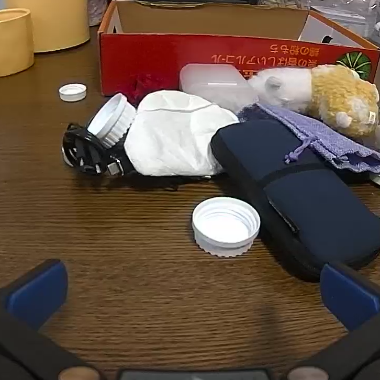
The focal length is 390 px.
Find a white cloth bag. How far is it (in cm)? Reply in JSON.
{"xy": [179, 139], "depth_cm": 28.3}
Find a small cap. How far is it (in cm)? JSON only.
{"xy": [72, 92], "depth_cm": 39.8}
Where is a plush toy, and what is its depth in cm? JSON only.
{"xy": [331, 97], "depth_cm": 33.1}
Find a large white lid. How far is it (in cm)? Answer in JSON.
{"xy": [226, 227], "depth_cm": 22.9}
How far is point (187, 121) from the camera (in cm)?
30.0
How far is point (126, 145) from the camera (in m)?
0.26
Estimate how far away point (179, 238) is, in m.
0.24
